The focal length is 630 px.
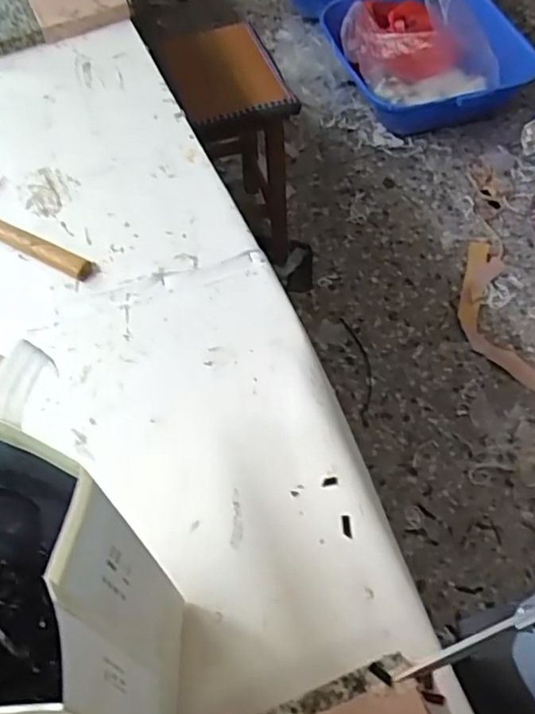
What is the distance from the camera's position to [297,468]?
24.00 inches

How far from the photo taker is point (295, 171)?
1866 millimetres

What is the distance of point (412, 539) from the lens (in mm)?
1276

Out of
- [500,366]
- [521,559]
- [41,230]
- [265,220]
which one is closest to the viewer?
[41,230]

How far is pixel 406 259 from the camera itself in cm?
165.4

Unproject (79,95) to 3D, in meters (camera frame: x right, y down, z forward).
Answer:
(-0.295, -0.410, 0.977)

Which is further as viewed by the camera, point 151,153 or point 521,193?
point 521,193

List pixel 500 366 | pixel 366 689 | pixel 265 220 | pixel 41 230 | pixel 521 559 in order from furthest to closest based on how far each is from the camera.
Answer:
pixel 265 220, pixel 500 366, pixel 521 559, pixel 41 230, pixel 366 689

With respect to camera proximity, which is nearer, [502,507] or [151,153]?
[151,153]

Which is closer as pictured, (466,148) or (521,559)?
(521,559)

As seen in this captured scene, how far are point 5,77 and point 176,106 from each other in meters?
0.31

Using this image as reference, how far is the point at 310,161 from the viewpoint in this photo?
1887mm

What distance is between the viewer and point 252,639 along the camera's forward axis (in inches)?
21.04

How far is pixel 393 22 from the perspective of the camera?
1.95m

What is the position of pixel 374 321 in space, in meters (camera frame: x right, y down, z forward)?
(0.260, -0.088, 1.557)

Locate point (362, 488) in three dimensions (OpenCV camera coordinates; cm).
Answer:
(8.7, 12.1, 59.4)

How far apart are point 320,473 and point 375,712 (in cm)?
19.9

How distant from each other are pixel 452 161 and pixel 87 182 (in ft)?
4.18

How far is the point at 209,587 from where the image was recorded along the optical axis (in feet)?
1.81

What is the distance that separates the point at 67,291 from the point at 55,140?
1.003 ft

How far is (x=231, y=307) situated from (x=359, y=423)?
75.8cm

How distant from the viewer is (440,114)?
71.29 inches

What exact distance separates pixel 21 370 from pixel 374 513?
0.35 metres
